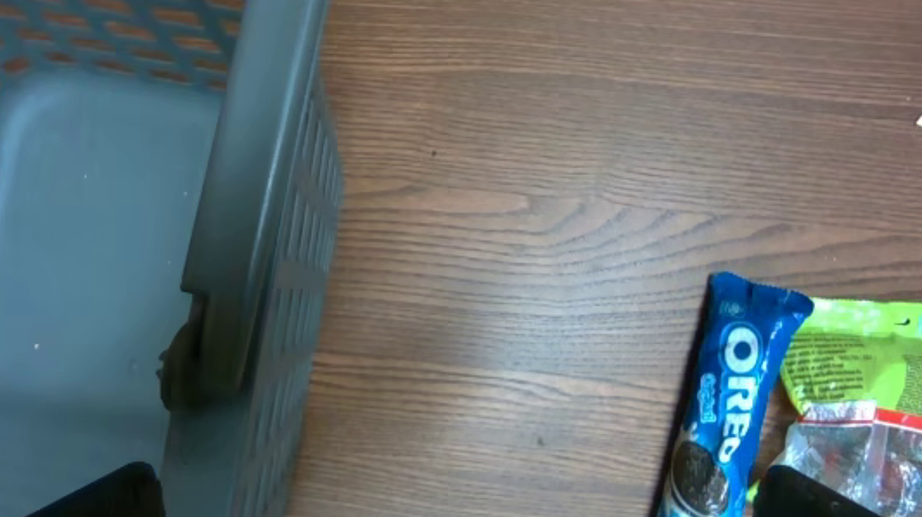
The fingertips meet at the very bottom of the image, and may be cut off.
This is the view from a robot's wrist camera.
To line the gripper up with the Oreo pack near column 756, row 312, it needs to move 20.0cm to the right.
In the gripper's forward direction, the gap from the tips to the Oreo pack near column 756, row 312 measures 25.3cm.
